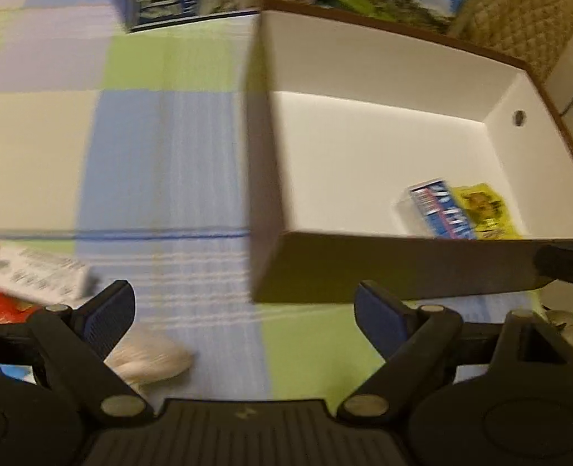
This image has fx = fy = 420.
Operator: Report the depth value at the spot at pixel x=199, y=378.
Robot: About 0.285m from the camera.
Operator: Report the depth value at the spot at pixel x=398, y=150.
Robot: About 0.449m from the camera.
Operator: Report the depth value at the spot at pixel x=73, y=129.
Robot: About 0.353m from the camera.
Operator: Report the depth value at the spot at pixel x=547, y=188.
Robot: About 0.408m from the camera.
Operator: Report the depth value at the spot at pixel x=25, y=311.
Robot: About 0.245m from the camera.
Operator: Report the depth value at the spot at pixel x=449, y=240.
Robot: About 0.249m from the camera.
